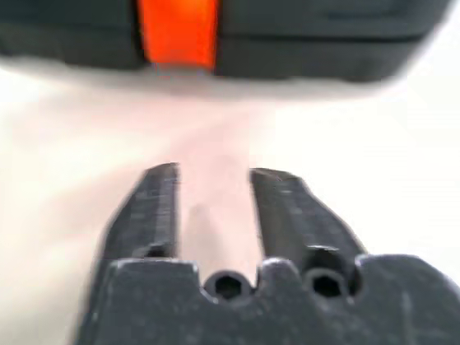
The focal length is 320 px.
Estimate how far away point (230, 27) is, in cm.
12.7
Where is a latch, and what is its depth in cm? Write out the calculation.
Pixel: (175, 16)
Edges: (139, 20), (216, 20)
Apparent size = 216 - 139 = 77 px
Real size: about 3.1 cm
Distance from the camera = focal length * real size / apparent size = 320 * 3.1 / 77 = 12.9 cm
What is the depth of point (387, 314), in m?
0.05
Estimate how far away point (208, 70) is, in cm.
16.3
